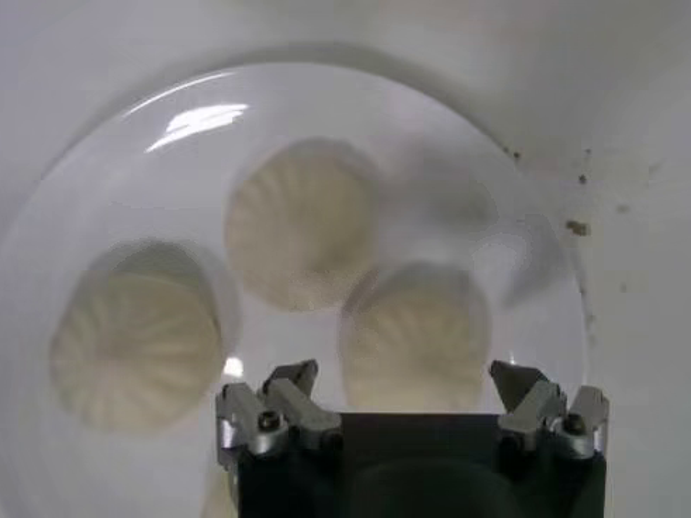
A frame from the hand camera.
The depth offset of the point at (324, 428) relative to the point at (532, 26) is -11.8 centimetres.
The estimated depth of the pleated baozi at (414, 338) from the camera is 26.4 centimetres.
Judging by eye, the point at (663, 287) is 27.0 centimetres from the camera.
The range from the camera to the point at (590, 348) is 26.8 centimetres.
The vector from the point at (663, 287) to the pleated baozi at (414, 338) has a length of 16.0 centimetres.
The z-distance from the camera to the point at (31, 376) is 24.8 centimetres.
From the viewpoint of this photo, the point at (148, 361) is 23.3 centimetres away.
